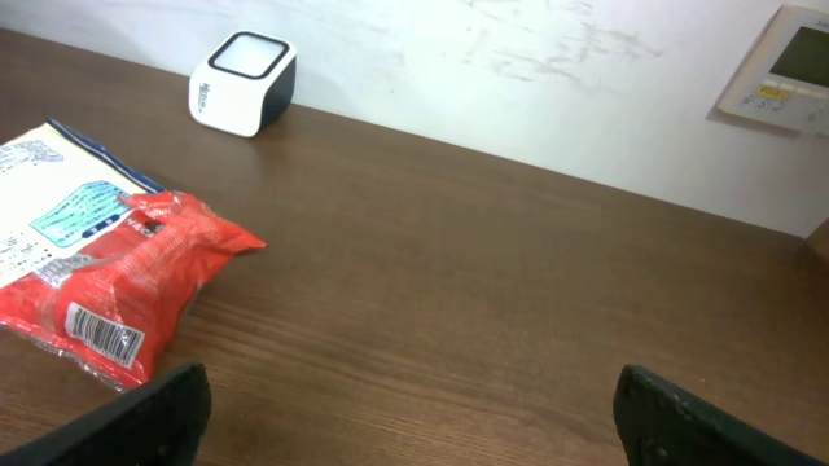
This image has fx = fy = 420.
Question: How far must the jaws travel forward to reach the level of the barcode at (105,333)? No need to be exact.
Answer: 11 centimetres

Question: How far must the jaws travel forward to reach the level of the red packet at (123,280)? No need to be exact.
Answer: 13 centimetres

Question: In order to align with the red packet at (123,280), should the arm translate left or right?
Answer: Left

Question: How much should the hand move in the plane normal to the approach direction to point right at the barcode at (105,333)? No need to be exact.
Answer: 17 centimetres left; 7 centimetres down

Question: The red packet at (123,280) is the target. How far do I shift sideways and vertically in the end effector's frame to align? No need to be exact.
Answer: 16 centimetres left; 5 centimetres down

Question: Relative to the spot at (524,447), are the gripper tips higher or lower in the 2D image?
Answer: Higher

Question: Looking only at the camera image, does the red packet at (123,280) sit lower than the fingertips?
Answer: No

